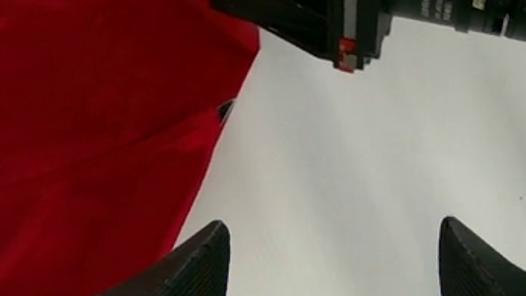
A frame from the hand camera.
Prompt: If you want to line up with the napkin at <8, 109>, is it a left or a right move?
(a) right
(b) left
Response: (b) left

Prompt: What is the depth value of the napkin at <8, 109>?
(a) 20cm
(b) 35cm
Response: (b) 35cm

